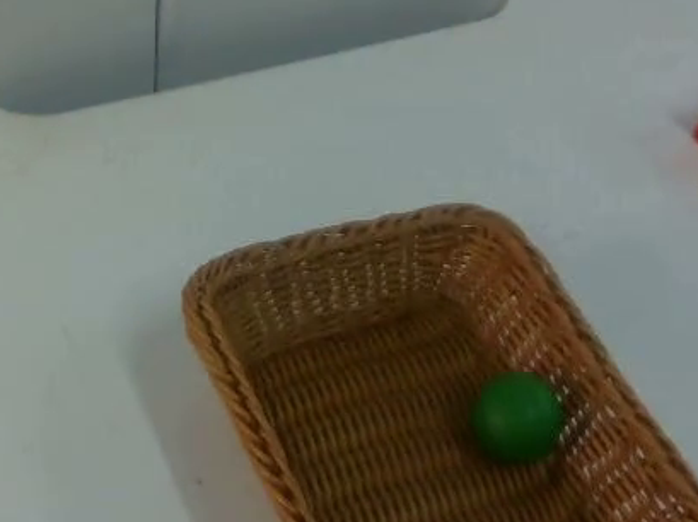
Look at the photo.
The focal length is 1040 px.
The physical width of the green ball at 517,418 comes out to 4.4 cm.
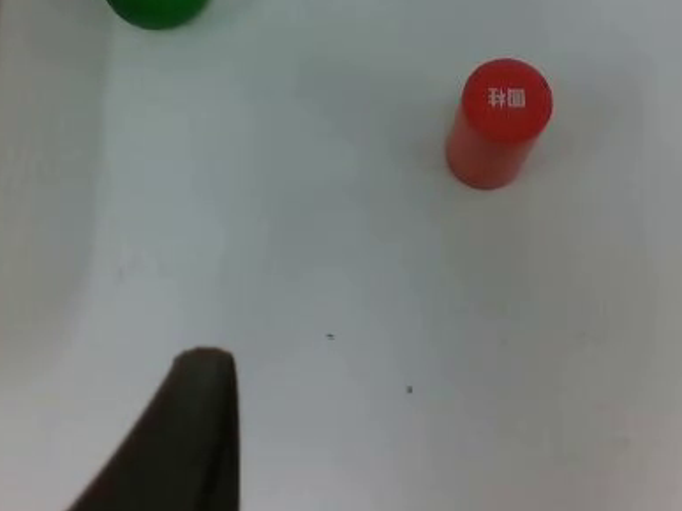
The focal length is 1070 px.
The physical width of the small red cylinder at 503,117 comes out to 2.6 cm.
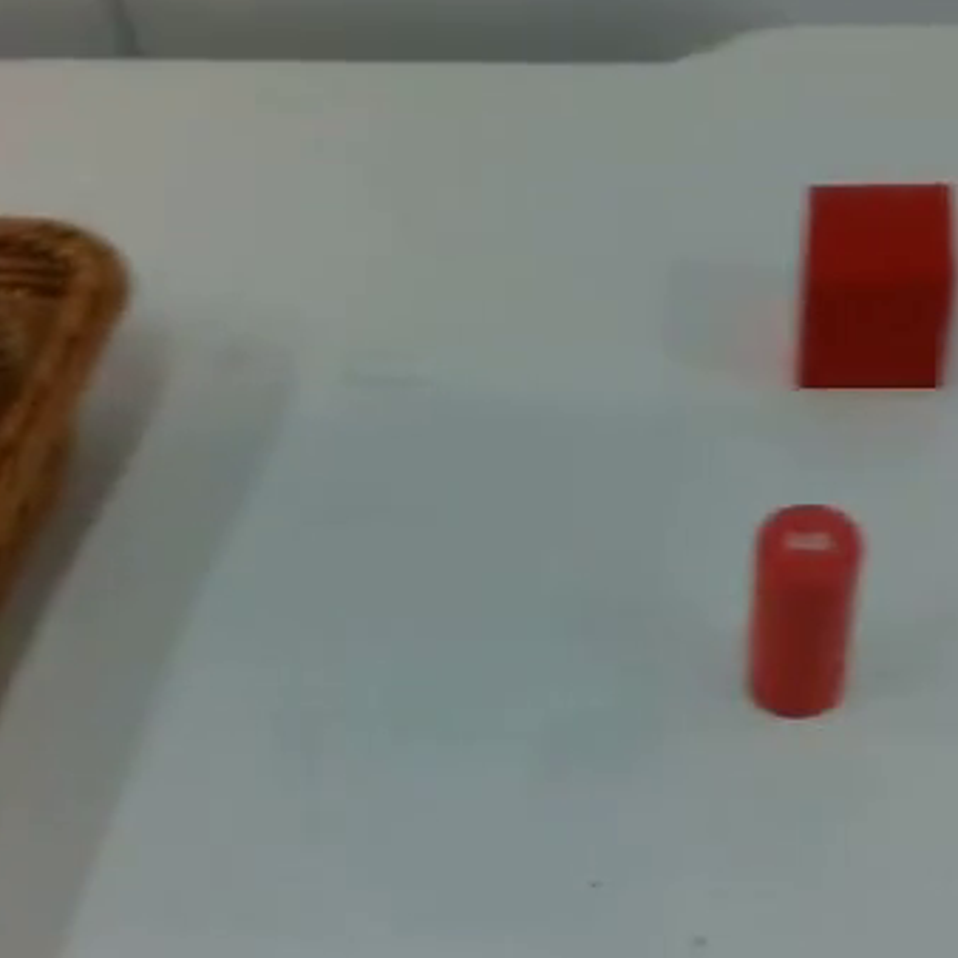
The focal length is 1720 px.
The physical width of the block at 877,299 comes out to 4.7 cm.
